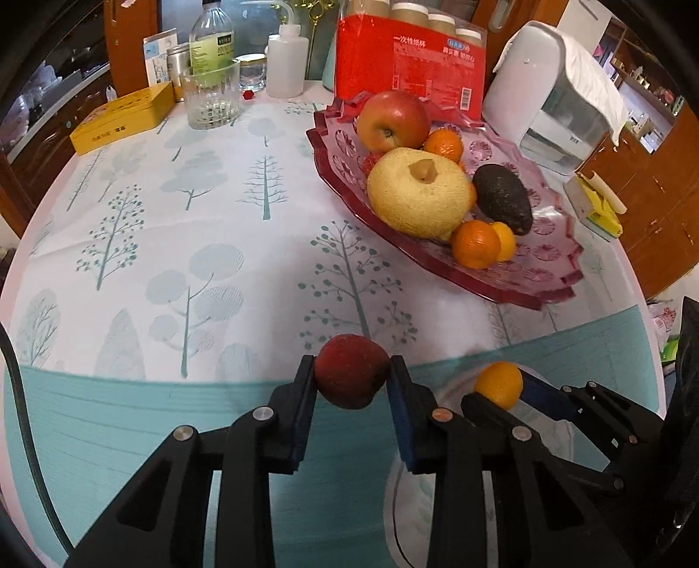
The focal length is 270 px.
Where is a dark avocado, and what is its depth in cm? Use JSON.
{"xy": [503, 200], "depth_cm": 21.3}
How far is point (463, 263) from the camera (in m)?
0.193
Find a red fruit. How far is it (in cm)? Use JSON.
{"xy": [353, 367], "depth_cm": 10.3}
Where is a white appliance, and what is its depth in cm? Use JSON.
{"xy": [532, 105], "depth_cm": 28.7}
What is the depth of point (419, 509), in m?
0.135
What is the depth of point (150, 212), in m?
0.198
